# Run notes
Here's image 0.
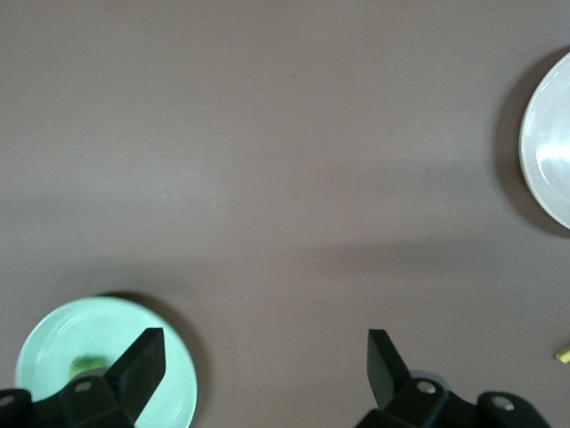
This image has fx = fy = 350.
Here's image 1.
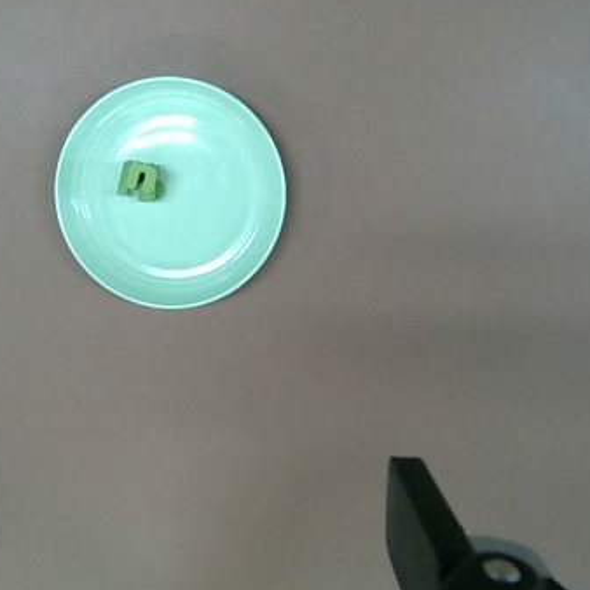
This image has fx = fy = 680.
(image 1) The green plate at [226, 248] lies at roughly 606 mm from the camera.
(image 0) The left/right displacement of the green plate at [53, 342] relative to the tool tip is 255 mm left.
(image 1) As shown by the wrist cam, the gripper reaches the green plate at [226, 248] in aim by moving up.
